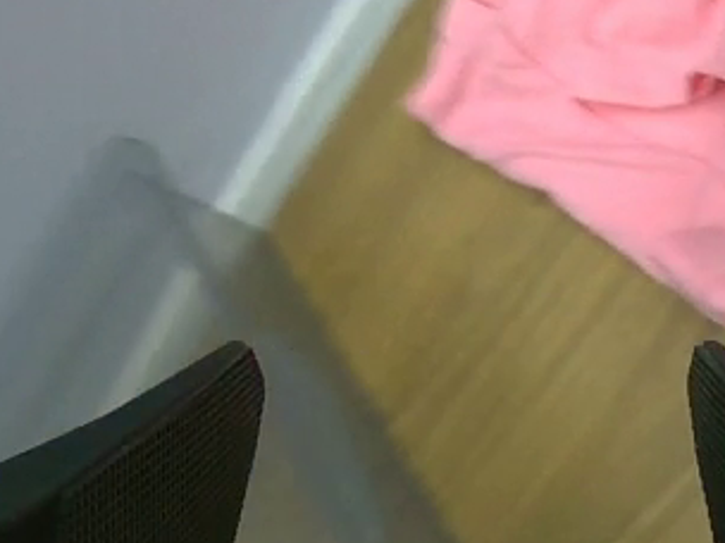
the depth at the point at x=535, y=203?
That's 369 mm.

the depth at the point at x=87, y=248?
That's 529 mm.

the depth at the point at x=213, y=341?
That's 524 mm.

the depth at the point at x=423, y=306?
That's 405 mm.

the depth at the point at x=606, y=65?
That's 343 mm.

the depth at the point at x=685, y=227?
That's 314 mm.

